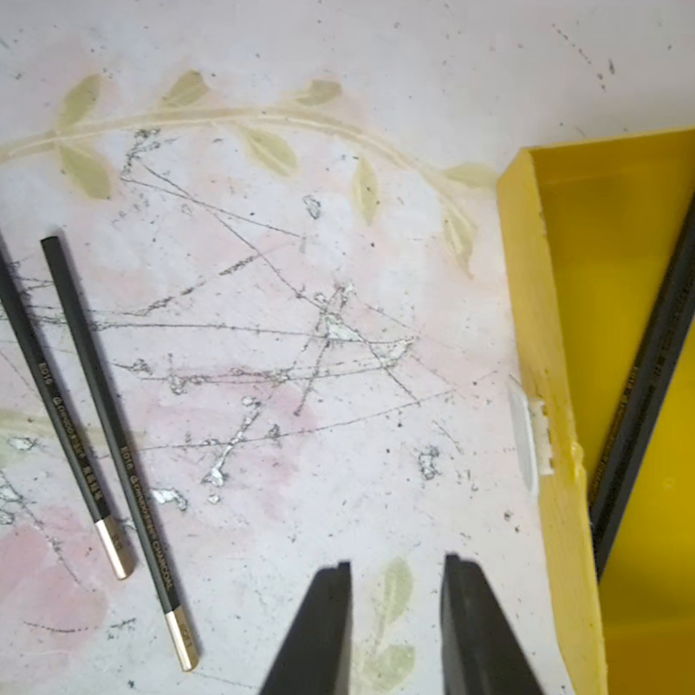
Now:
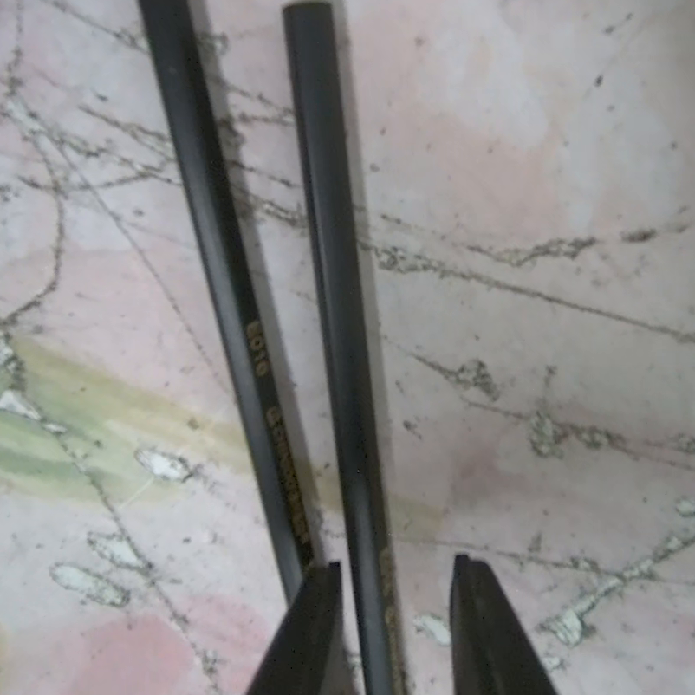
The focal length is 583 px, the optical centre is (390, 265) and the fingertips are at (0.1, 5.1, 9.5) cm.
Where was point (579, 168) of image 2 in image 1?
[157, 272]
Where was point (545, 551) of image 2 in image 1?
[193, 440]
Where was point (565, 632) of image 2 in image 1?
[215, 480]
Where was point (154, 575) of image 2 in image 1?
[24, 502]
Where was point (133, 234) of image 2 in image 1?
out of view
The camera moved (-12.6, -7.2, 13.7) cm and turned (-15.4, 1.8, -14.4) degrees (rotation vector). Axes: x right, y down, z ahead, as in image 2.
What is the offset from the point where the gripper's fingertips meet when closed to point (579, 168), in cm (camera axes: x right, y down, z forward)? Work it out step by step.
Same point in image 1: (157, 272)
Lens distortion: small
Without the rotation = (157, 272) rotated by (15.4, -1.8, 14.4) degrees = (150, 47)
Parallax in x = 150 − 579 = -429 px
Pixels from centre = 150 − 390 = -240 px
Depth = (focal length × move right − pixels from centre × move ahead) / parallax = (583 × (-12.6) − (-240) × 13.7) / (-429) = (-7345.8 − (-3288)) / (-429) = -4057.8 / (-429) = 9.5 cm
Right of the camera = (x − centre x) × depth / focal length = (579 − 390) × 9.5 / 583 = 3.1 cm
Down from the camera = (y − centre y) × depth / focal length = (168 − 265) × 9.5 / 583 = -1.6 cm
Offset = (right, down, depth) − fingertips = (3.1, -1.6, 9.5) − (0.1, 5.1, 9.5) = (3.0, -6.7, 0.0) cm
Would the fingertips close on that exact spot? no
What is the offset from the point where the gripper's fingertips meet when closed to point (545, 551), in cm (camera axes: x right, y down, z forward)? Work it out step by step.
Same point in image 1: (193, 440)
Lens distortion: small
Without the rotation = (193, 440) rotated by (15.4, -1.8, 14.4) degrees = (162, 226)
Parallax in x = 162 − 545 = -383 px
Pixels from centre = 162 − 390 = -228 px
Depth = (focal length × move right − pixels from centre × move ahead) / parallax = (583 × (-12.6) − (-228) × 13.7) / (-383) = (-7345.8 − (-3123.6)) / (-383) = -4222.2 / (-383) = 11.0 cm
Right of the camera ≈ 2.9 cm
Down from the camera ≈ 5.0 cm
Offset = (right, down, depth) − fingertips = (2.9, 5.0, 11.0) − (0.1, 5.1, 9.5) = (2.8, -0.1, 1.5) cm
Would the fingertips close on that exact spot? maybe
